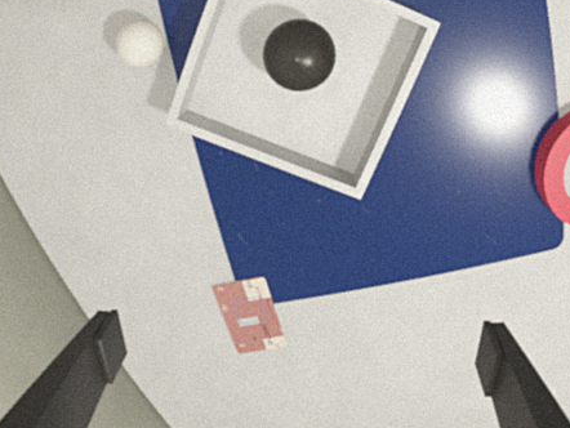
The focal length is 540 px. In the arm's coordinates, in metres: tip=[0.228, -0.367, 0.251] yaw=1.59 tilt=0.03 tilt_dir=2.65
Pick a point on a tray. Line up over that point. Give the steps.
Tray: pixel (317, 120)
Where the gripper would land: (316, 108)
Offset right in the image ≈ 0.001 m
Offset up in the image ≈ -0.011 m
Image right, in the arm's axes = (cos(yaw), sin(yaw)) = (cos(1.59), sin(1.59)) = (-0.019, 1.000)
Image up, in the arm's axes = (-sin(yaw), cos(yaw)) = (-1.000, -0.019)
Move = offset right × image right + offset up × image up = 0.001 × (-0.019, 1.000) + (-0.011) × (-1.000, -0.019) = (0.011, 0.001) m
Goal = tip + move = (0.228, -0.367) + (0.011, 0.001) = (0.239, -0.366) m
Length of the move = √(0.011² + 0.001²) = 0.011 m
Lined up before moving (within 0.02 m)? 0.011 < 0.02, so yes
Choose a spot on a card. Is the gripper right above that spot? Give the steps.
Card: pixel (250, 315)
Where the gripper would land: (316, 108)
Offset right in the image ≈ -0.065 m
Offset up in the image ≈ -0.209 m
Image right, in the arm's axes = (cos(yaw), sin(yaw)) = (cos(1.59), sin(1.59)) = (-0.019, 1.000)
Image up, in the arm's axes = (-sin(yaw), cos(yaw)) = (-1.000, -0.019)
Move = offset right × image right + offset up × image up = -0.065 × (-0.019, 1.000) + (-0.209) × (-1.000, -0.019) = (0.210, -0.061) m
Goal = tip + move = (0.228, -0.367) + (0.210, -0.061) = (0.438, -0.428) m
Length of the move = √(0.210² + (-0.061)²) = 0.219 m
Lined up (within 0.02 m)? 0.219 ≥ 0.02, so no
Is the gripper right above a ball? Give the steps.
Ball: pixel (299, 54)
Where the gripper would land: (316, 108)
Offset right in the image ≈ -0.011 m
Offset up in the image ≈ 0.052 m
Image right, in the arm's axes = (cos(yaw), sin(yaw)) = (cos(1.59), sin(1.59)) = (-0.019, 1.000)
Image up, in the arm's axes = (-sin(yaw), cos(yaw)) = (-1.000, -0.019)
Move = offset right × image right + offset up × image up = -0.011 × (-0.019, 1.000) + 0.052 × (-1.000, -0.019) = (-0.052, -0.012) m
Goal = tip + move = (0.228, -0.367) + (-0.052, -0.012) = (0.176, -0.379) m
Length of the move = √((-0.052)² + (-0.012)²) = 0.053 m
Lined up (within 0.02 m)? 0.053 ≥ 0.02, so no
